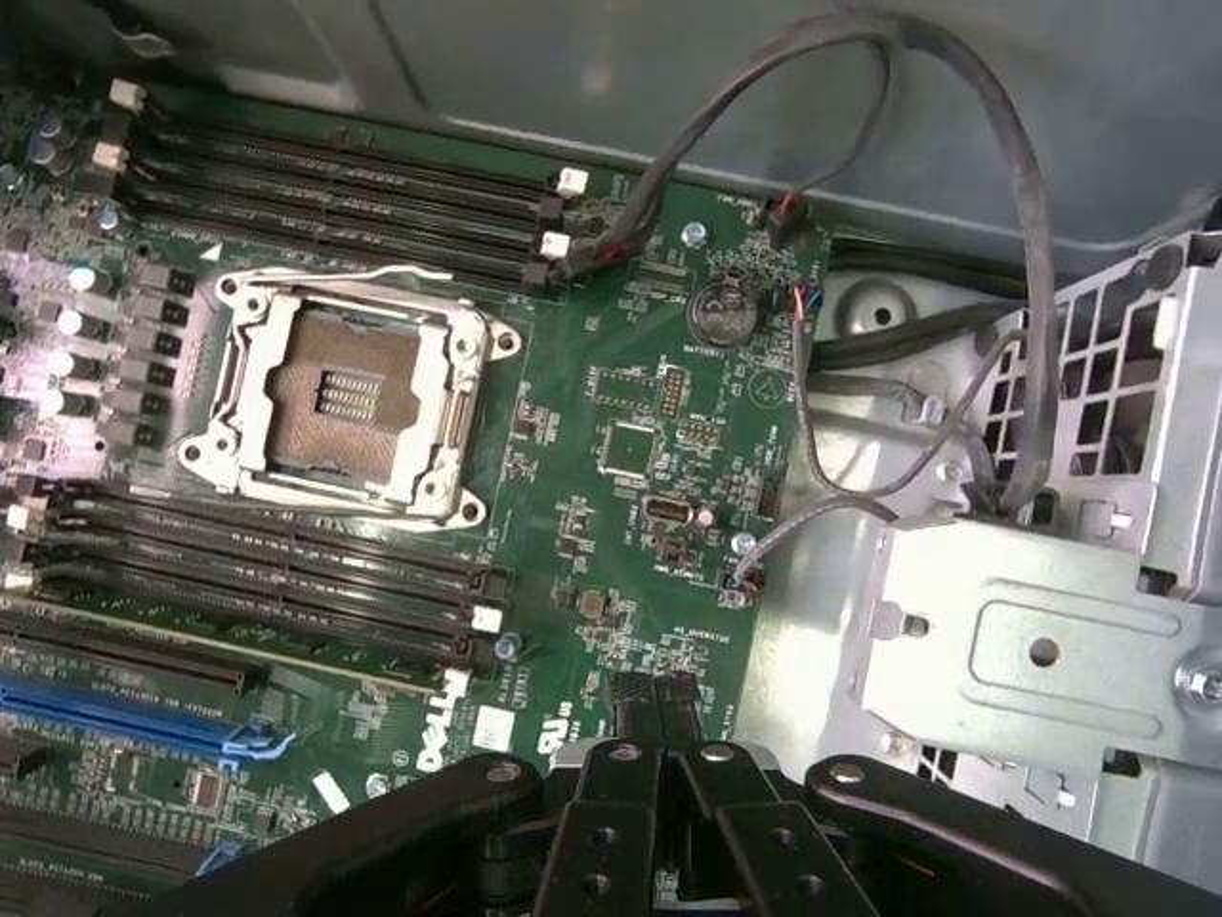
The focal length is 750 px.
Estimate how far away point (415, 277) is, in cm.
24.3
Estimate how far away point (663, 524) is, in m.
0.24
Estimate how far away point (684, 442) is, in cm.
24.3
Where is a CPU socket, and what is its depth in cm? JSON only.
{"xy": [350, 377], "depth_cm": 24.3}
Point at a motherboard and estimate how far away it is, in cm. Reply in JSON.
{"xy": [363, 488], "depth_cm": 24.3}
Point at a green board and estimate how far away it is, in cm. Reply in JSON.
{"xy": [617, 411], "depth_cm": 24.4}
